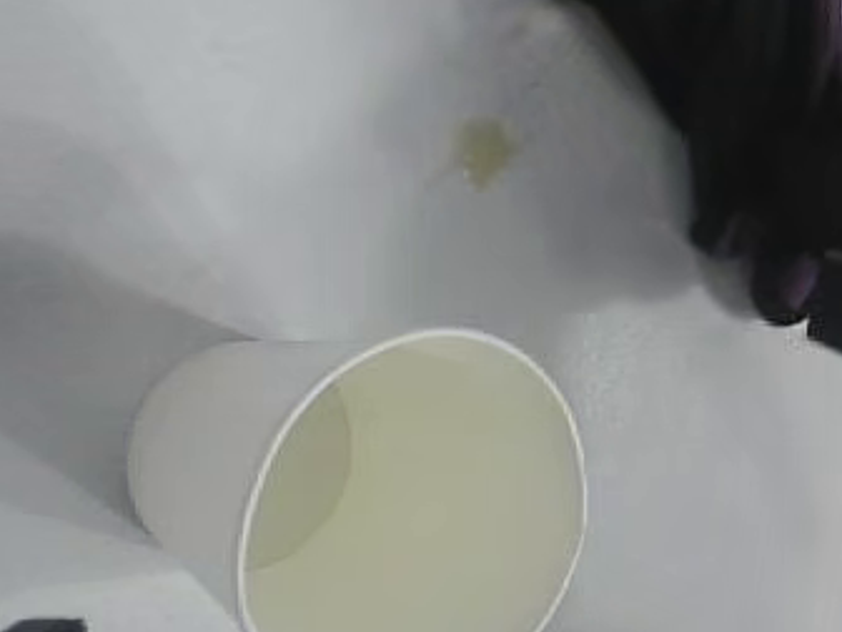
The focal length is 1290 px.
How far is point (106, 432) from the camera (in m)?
0.259
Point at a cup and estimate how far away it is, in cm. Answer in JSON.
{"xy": [379, 502], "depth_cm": 28.3}
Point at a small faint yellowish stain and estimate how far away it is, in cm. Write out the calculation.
Position in the image: (484, 146)
Opposite edges: (459, 126), (502, 169)
Apparent size = sqrt((502 - 459)^2 + (169 - 126)^2) = 61 px
Actual size ≈ 1.4 cm
Depth = focal length * actual size / apparent size = 1290 * 1.4 / 61 = 29.6 cm
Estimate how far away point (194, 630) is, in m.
0.277
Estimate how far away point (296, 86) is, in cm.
27.5
